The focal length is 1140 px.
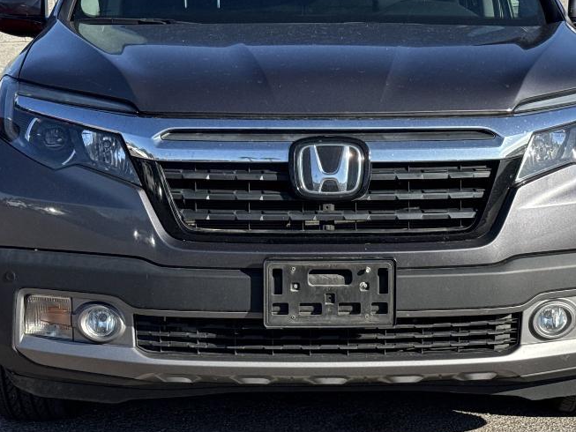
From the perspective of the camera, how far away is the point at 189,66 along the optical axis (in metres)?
3.15

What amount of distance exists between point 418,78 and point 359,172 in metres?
0.35

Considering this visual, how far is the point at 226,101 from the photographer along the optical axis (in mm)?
2966

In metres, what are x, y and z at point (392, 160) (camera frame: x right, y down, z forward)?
(0.27, -0.14, 2.91)

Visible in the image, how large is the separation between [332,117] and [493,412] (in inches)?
51.0

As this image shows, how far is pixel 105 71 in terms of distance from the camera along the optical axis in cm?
315

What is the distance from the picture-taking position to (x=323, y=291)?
2.87m

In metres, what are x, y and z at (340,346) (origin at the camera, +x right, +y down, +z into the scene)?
(0.14, 0.34, 2.97)

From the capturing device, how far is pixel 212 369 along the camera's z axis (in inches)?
117

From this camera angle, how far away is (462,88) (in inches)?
119

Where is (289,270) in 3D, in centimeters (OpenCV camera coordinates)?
(0, 14, 286)

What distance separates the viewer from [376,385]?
3.03 m

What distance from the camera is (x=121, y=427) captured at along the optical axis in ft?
11.9

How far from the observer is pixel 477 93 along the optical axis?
300 cm

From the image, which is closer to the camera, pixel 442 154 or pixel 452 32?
pixel 442 154

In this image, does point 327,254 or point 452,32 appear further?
point 452,32

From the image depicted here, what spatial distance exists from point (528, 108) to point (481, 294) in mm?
517

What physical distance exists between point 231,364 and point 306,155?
571mm

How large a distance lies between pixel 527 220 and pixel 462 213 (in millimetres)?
165

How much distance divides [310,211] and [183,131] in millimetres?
386

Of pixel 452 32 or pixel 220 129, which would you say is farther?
pixel 452 32
